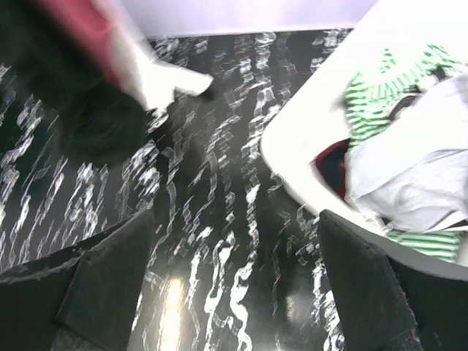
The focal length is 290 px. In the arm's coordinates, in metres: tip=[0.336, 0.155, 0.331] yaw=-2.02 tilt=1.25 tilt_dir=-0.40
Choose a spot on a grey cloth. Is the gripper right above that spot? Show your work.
Grey cloth: at (408, 172)
Spot straight below the gripper: (267, 265)
Gap right in the image ~ 0.182 m
Gap up in the image ~ 0.098 m
Image right, in the arm's axes = (cos(yaw), sin(yaw)) = (cos(-2.02), sin(-2.02)) = (-0.434, -0.901)
Image up, in the arm's axes = (-sin(yaw), cos(yaw)) = (0.901, -0.434)
Move = gap right * image right + gap up * image up = 0.182 * (-0.434, -0.901) + 0.098 * (0.901, -0.434) = (0.009, -0.207) m
Target = tip + move = (0.336, 0.155) + (0.009, -0.207) = (0.345, -0.052) m
Length of the move = sqrt(0.009**2 + (-0.207)**2) = 0.207 m
Lined up (within 0.02 m)? 0.207 >= 0.02, so no
